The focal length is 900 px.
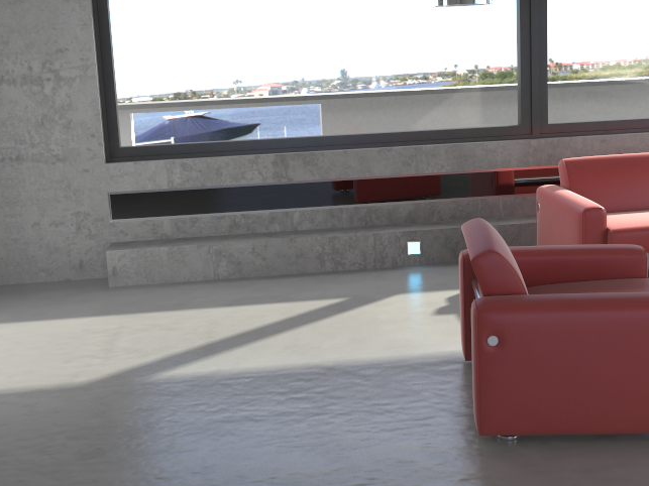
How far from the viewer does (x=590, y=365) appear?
13.3 feet

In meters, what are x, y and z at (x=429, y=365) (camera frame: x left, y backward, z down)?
(-0.61, -5.23, 0.71)

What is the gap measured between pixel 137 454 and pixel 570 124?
16.5ft

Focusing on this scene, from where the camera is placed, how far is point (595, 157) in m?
7.01

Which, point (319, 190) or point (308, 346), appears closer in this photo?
point (308, 346)

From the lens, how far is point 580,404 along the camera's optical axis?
13.5 ft

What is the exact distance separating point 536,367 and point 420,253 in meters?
3.43

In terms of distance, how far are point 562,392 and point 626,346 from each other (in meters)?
0.36

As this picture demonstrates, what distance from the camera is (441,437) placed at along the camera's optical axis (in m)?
4.30

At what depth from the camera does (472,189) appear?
7.72 metres

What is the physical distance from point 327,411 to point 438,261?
10.1 ft

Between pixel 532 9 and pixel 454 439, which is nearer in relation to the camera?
pixel 454 439

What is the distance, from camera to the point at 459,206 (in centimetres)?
775

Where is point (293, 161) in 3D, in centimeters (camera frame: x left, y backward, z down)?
(26, -754, -69)

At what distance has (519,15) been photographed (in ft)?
24.7

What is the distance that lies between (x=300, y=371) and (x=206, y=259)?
2332 mm

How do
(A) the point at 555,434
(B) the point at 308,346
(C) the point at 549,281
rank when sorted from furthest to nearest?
1. (B) the point at 308,346
2. (C) the point at 549,281
3. (A) the point at 555,434

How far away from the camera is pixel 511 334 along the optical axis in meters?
4.06

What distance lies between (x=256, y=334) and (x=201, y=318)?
0.59 metres

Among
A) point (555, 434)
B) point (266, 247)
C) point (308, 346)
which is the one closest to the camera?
point (555, 434)

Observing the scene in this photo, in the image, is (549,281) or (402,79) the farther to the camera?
(402,79)

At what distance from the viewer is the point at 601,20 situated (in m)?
7.65

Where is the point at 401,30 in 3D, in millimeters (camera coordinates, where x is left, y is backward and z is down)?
(-654, -7527, -1812)
